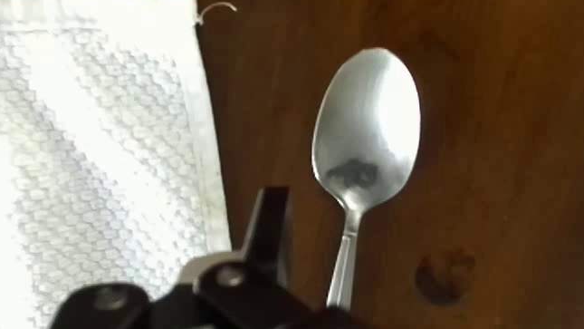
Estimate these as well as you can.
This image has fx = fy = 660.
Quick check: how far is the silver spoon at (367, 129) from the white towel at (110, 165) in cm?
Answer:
8.6cm
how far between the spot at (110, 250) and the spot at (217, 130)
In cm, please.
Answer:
5.7cm
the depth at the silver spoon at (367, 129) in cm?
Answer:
21.3cm
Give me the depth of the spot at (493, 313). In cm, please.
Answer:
23.5cm
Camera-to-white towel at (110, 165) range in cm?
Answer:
22.7cm
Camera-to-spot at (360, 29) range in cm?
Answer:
21.4cm
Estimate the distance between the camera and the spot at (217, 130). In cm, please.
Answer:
22.7cm
